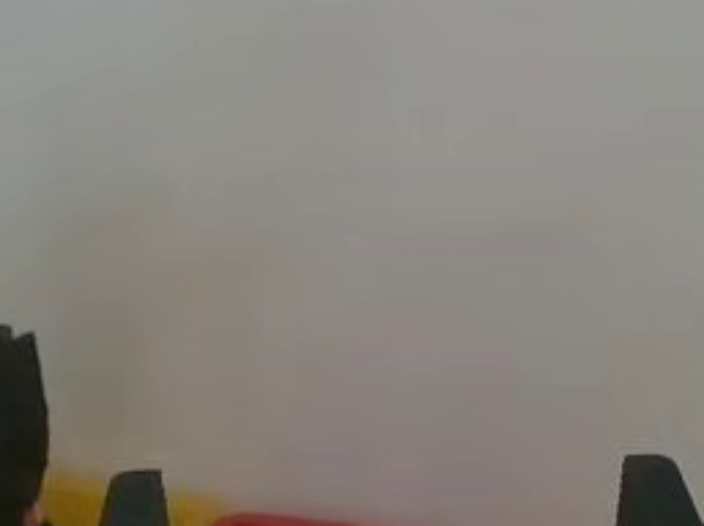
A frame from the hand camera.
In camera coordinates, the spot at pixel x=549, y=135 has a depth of 383 mm.
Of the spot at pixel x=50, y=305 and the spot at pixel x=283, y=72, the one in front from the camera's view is the spot at pixel x=283, y=72.
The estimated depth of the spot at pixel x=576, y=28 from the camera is 365 mm.
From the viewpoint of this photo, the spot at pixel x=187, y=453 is 523 mm away.
